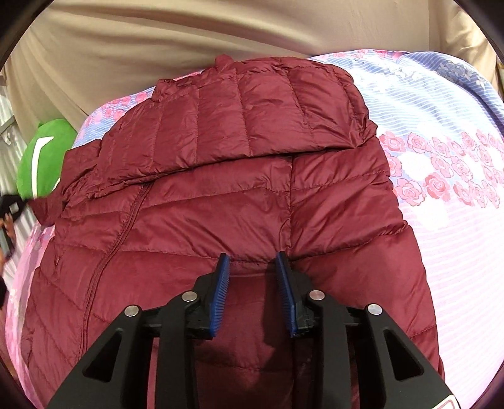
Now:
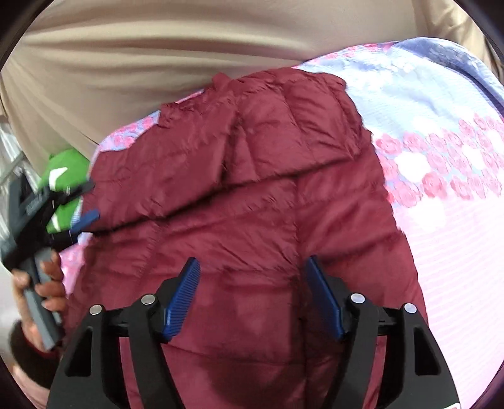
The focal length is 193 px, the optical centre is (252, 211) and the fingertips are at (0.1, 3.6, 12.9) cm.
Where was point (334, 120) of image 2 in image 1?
[339, 108]
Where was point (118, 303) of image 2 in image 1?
[82, 281]
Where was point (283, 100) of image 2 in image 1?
[288, 83]
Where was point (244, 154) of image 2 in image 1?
[240, 129]
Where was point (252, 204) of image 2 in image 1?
[242, 182]
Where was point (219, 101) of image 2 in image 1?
[220, 77]
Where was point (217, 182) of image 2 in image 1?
[207, 154]
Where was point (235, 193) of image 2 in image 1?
[224, 168]
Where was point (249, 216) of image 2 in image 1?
[237, 195]
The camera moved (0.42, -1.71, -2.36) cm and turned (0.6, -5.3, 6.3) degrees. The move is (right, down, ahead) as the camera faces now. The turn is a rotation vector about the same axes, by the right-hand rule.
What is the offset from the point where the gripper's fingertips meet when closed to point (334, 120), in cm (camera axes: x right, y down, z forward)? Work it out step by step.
Match in image 1: (339, 108)
Lens distortion: too large to triangulate
Estimated depth ≈ 19.3 cm
Right of the camera ≈ 9.6 cm
Down from the camera ≈ -10.6 cm
Offset = (right, down, depth) - fingertips = (9.6, -10.6, 19.3) - (0.1, 3.6, 12.9) = (9.5, -14.2, 6.4) cm
Between the fingers? no
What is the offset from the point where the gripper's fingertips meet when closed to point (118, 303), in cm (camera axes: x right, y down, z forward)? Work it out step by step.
Match in image 1: (82, 281)
Lens distortion: too large to triangulate
Estimated depth ≈ 17.0 cm
Right of the camera ≈ -16.2 cm
Down from the camera ≈ 11.2 cm
Offset = (right, down, depth) - fingertips = (-16.2, 11.2, 17.0) - (0.1, 3.6, 12.9) = (-16.3, 7.6, 4.1) cm
Between the fingers? no
